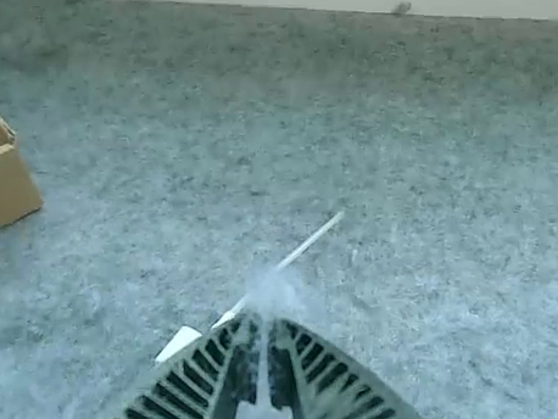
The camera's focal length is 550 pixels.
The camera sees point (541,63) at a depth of 14.3 inches.
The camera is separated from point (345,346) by 8.9 inches.
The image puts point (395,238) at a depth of 10.4 inches.
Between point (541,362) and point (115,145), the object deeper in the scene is point (115,145).
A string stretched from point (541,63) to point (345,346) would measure 10.0 inches.
